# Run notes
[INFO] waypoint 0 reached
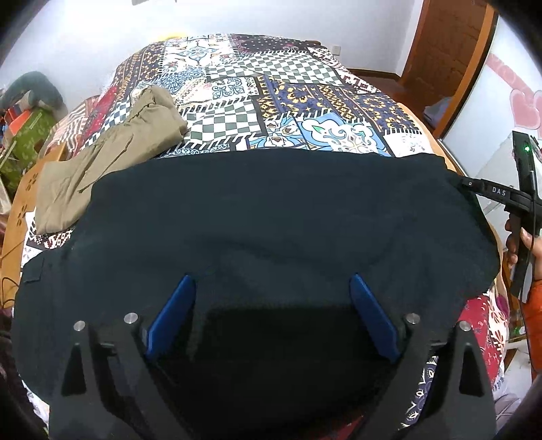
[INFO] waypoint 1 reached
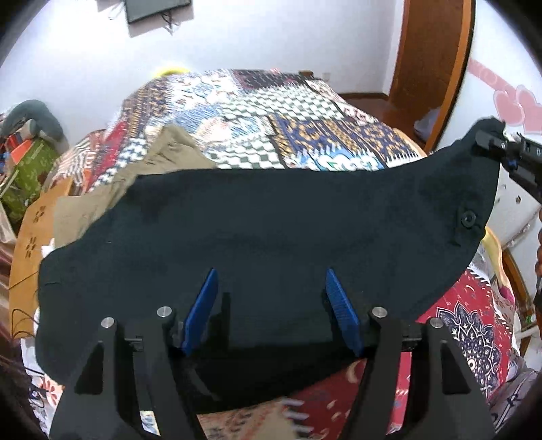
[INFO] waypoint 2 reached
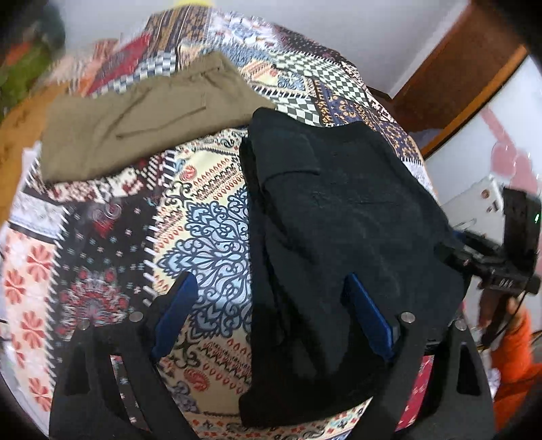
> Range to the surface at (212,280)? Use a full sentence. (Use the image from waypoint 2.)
The surface at (212,280) has a depth from the camera of 13.4 centimetres.
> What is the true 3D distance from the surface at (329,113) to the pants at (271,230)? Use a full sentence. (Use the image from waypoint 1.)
A straight line from the surface at (329,113) to the pants at (271,230) would be 37.5 centimetres long.
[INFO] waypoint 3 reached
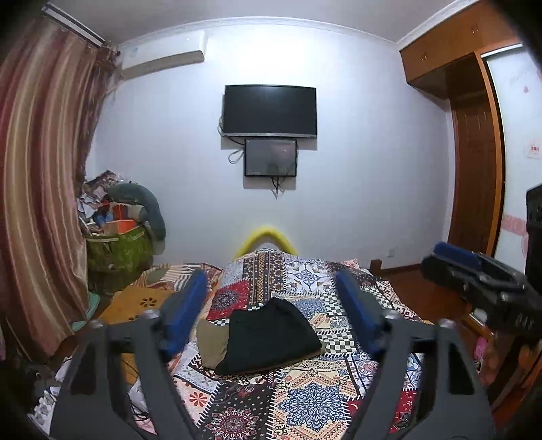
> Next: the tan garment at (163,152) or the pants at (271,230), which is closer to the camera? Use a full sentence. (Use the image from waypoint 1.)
The nearer to the camera, of the tan garment at (163,152) and the pants at (271,230), is the pants.
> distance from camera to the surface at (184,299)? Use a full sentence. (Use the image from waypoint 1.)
From the lens, the surface at (184,299) is about 8.0 centimetres away.
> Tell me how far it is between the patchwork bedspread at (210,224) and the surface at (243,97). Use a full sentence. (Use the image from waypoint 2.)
The real-world distance between the patchwork bedspread at (210,224) and the surface at (243,97) is approximately 16.4 centimetres.
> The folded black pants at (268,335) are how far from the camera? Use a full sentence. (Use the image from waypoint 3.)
In camera coordinates, the folded black pants at (268,335) have a depth of 47.4 centimetres.
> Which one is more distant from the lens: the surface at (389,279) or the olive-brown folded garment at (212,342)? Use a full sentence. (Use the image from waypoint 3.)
Of the pair the surface at (389,279) and the olive-brown folded garment at (212,342), the one farther out is the surface at (389,279).
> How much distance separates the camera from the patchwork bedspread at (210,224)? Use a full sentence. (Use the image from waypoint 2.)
Along the camera's viewing axis, the patchwork bedspread at (210,224) is 16.0 centimetres out.
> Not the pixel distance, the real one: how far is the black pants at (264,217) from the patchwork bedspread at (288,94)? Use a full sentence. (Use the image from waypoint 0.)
In the real scene, the black pants at (264,217) and the patchwork bedspread at (288,94) are separated by 23.7 centimetres, point to point.
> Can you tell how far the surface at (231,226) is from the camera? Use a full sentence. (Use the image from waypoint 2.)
Along the camera's viewing axis, the surface at (231,226) is 16.0 centimetres out.
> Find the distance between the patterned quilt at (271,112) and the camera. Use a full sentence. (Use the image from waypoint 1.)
From the lens, the patterned quilt at (271,112) is about 36.1 centimetres away.
